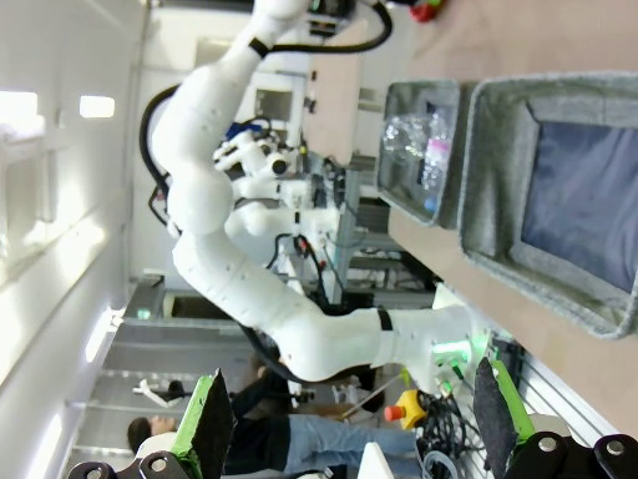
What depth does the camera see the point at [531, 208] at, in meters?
about 0.522 metres

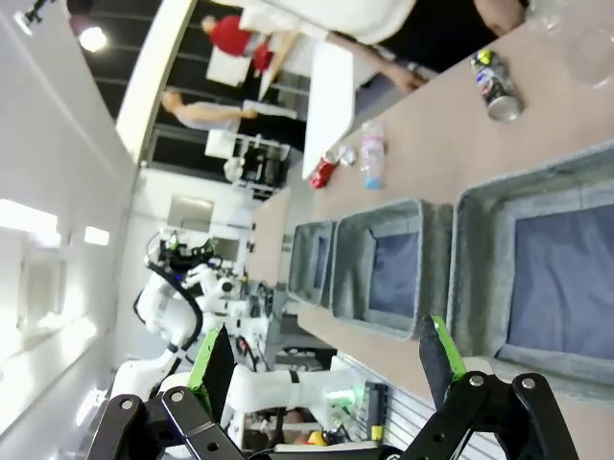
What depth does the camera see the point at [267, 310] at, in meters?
about 2.102 metres

